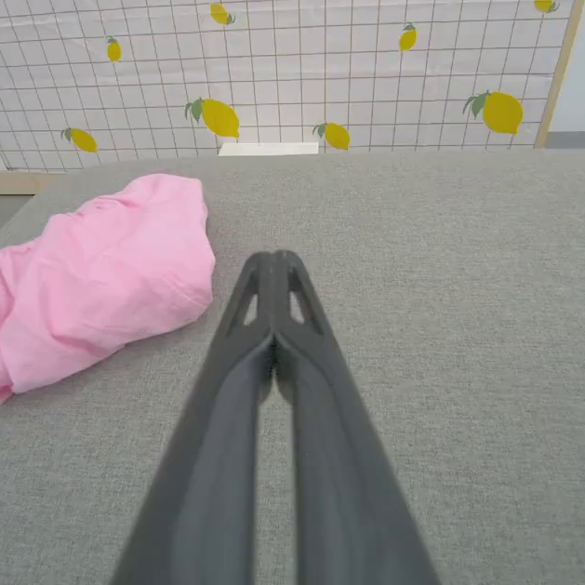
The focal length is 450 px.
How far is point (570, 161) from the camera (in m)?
0.436
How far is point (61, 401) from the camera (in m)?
0.264
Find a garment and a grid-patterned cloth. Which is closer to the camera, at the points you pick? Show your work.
Garment: at (93, 288), depth ≈ 24.7 cm
Grid-patterned cloth: at (308, 65), depth ≈ 90.7 cm
Compare the depths: 24.7 < 90.7
Closer to the camera: garment
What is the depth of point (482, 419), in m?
0.228
